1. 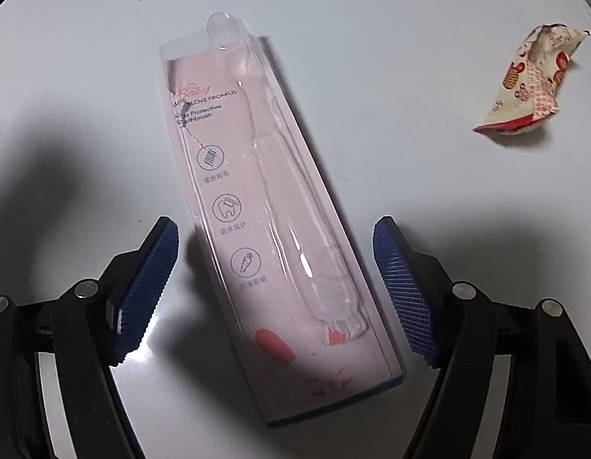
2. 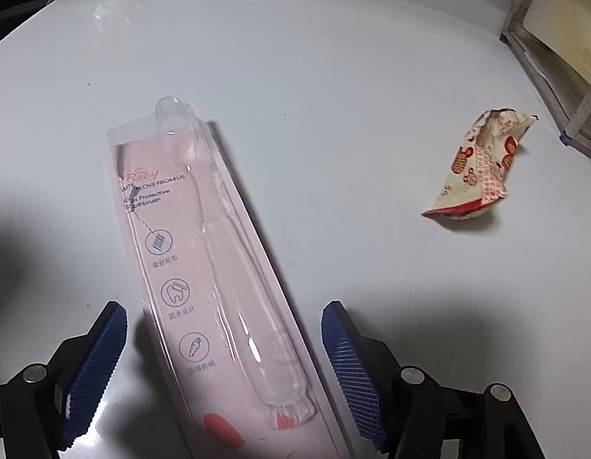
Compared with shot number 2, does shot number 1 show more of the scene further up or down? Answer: down
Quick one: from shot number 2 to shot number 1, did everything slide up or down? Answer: up
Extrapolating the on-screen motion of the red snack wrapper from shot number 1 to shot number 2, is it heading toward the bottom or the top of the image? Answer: the bottom
